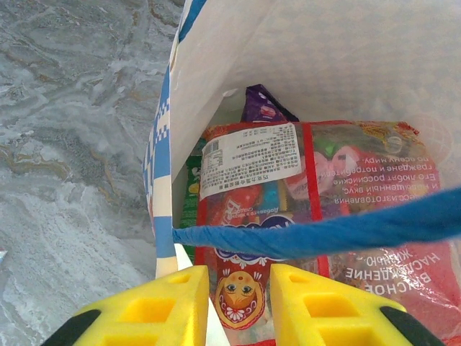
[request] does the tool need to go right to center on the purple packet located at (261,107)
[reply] Yes
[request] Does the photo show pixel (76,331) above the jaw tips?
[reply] No.
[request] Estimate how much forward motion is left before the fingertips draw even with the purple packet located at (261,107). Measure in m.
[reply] 0.25 metres more.
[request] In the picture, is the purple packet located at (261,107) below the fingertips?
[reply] No.
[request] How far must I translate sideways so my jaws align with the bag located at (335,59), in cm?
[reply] 9 centimetres right, approximately.
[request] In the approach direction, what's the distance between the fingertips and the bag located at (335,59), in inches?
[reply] Estimated 8 inches.
